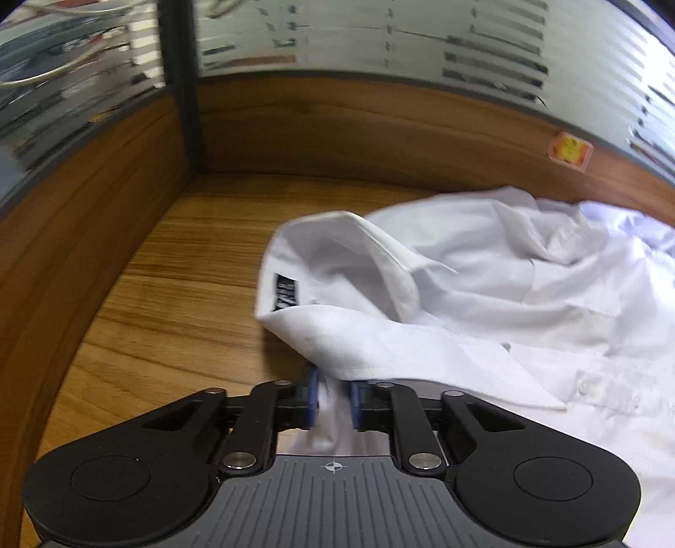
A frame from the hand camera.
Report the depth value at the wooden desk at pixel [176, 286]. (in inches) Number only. 9.6
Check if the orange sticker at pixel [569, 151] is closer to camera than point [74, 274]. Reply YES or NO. NO
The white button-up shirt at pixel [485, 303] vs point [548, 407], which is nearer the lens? point [548, 407]
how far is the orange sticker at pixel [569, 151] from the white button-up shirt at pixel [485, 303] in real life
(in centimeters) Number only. 25.4
